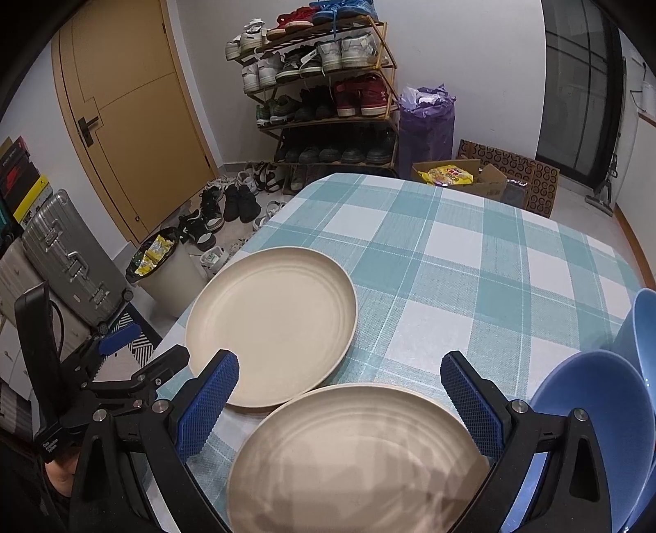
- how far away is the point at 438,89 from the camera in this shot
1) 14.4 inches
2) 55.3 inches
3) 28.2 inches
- 3
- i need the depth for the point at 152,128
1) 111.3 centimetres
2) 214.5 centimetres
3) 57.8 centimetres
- 1
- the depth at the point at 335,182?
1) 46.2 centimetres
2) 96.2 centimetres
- 1
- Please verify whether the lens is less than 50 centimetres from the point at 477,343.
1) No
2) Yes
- 2
